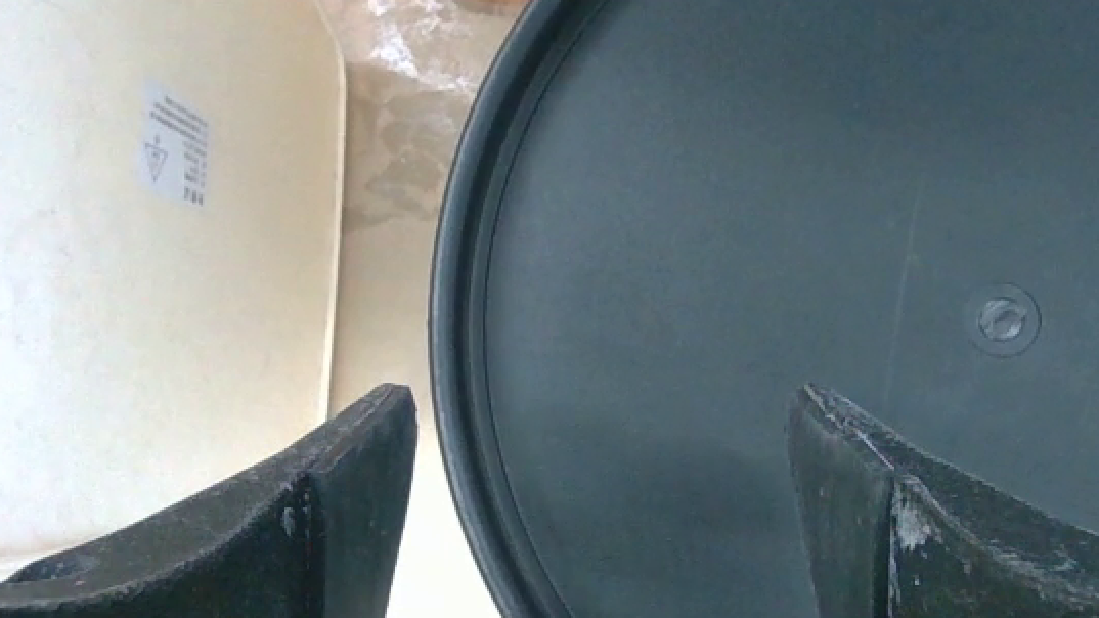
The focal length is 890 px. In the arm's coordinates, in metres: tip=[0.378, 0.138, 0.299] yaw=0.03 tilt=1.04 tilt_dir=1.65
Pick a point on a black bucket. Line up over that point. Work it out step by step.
Black bucket: pixel (962, 134)
Going straight down, the gripper lands at: (614, 408)
Error right in the picture: about 0.073 m
Error up in the picture: about 0.058 m
Picture right, in the arm's axes = (cos(yaw), sin(yaw)) = (cos(0.03), sin(0.03)) = (1.000, 0.030)
Picture up, in the arm's axes = (-sin(yaw), cos(yaw)) = (-0.030, 1.000)
Move = error right * picture right + error up * picture up = 0.073 * (1.000, 0.030) + 0.058 * (-0.030, 1.000) = (0.071, 0.060) m
New position = tip + move = (0.378, 0.138) + (0.071, 0.060) = (0.449, 0.198) m
Length of the move = sqrt(0.071^2 + 0.060^2) = 0.093 m
Lined up before moving (within 0.02 m)? 0.093 >= 0.02, so no
